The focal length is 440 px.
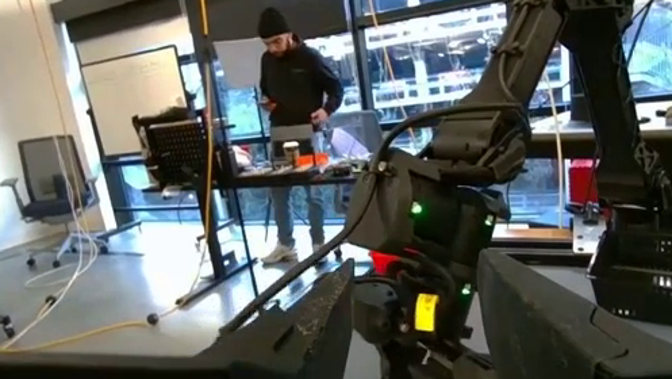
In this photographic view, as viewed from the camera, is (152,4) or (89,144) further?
(89,144)

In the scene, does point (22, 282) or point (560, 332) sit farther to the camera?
point (22, 282)

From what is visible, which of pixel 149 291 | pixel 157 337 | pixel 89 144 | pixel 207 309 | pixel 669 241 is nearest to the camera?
pixel 669 241

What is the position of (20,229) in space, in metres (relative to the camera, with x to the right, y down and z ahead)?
(-2.705, 0.345, 3.930)

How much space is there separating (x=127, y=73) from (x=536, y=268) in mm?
3879

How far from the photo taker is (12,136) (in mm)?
3840

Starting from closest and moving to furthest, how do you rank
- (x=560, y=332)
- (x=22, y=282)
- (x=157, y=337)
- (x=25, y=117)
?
(x=560, y=332) < (x=157, y=337) < (x=22, y=282) < (x=25, y=117)

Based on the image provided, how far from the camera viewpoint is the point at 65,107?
410.2 cm

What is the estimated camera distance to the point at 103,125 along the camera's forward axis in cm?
399.7

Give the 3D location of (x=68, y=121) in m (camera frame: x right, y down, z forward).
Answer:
(-2.416, -0.618, 4.121)

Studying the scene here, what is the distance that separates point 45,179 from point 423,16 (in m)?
3.437

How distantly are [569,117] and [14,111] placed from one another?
14.116ft

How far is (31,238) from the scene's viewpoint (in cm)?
398.7

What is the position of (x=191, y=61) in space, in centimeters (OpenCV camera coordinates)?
(-118.2, -105.1, 369.2)

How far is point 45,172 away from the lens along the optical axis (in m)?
3.923

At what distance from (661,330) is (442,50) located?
3.044 m

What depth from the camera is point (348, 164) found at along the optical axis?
2.222m

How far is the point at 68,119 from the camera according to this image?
13.519 feet

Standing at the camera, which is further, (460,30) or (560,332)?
(460,30)

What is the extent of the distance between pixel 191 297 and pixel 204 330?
0.504 m

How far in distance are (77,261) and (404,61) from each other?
10.622 feet

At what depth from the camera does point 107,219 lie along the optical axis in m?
4.289

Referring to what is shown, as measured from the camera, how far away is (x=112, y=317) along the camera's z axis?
2739mm
